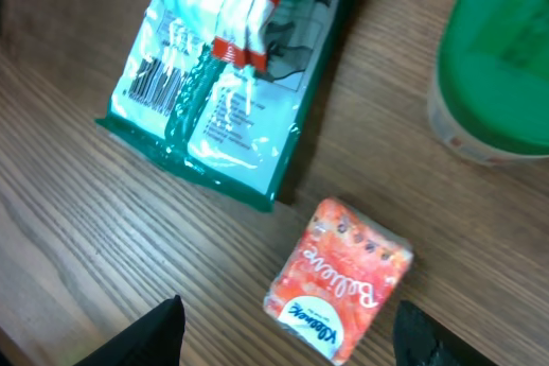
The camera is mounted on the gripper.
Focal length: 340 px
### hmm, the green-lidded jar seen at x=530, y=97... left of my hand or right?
Right!

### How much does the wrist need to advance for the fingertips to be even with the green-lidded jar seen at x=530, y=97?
Looks like 1.1 in.

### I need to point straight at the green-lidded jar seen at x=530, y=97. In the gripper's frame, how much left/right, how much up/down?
It's 2.8 in right and 2.2 in up in the gripper's frame.

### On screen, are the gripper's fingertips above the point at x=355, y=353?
Yes.

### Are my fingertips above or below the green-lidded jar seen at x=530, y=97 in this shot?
The fingertips appear below the green-lidded jar seen at x=530, y=97 in the shot.

